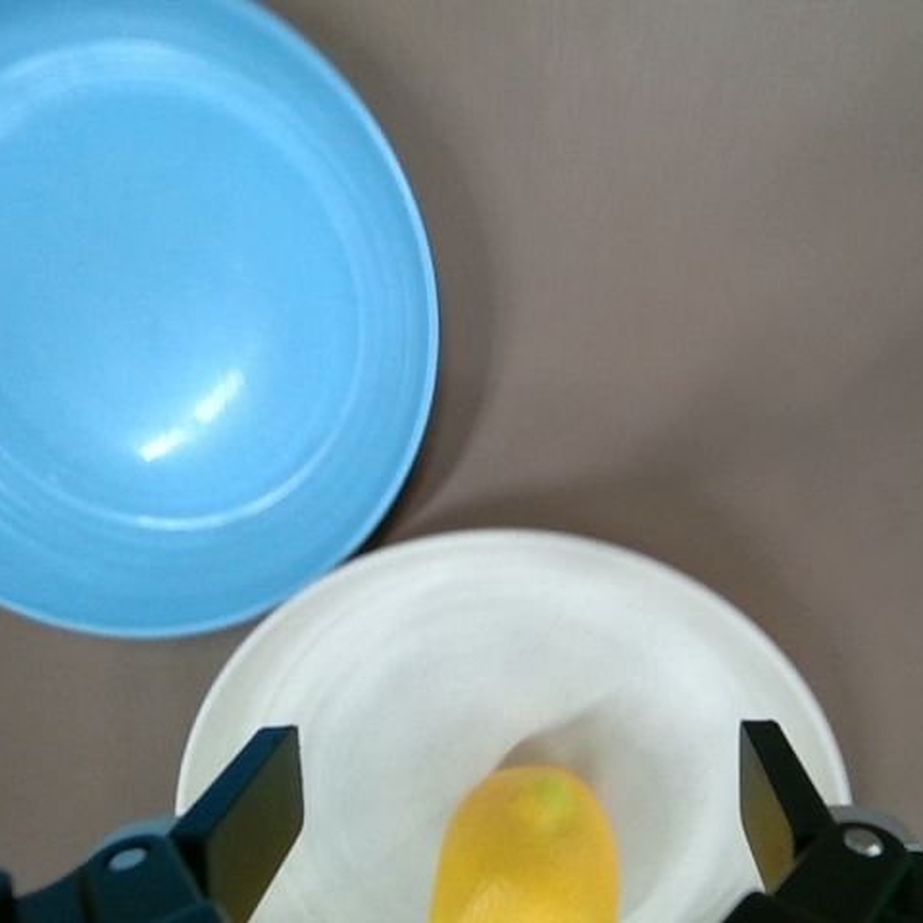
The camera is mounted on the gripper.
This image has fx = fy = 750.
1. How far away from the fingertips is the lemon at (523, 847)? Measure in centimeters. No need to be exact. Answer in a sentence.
Right now, the lemon at (523, 847) is 7 cm from the gripper tips.
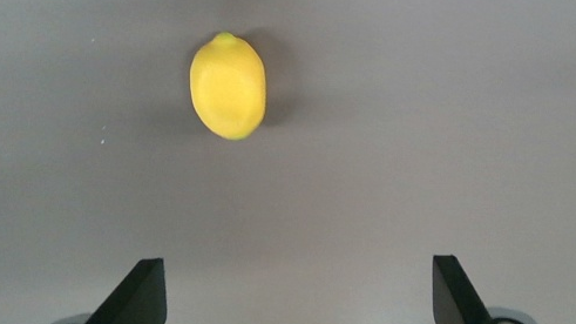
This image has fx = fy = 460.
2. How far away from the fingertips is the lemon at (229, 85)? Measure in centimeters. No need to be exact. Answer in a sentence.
Right now, the lemon at (229, 85) is 22 cm from the gripper tips.
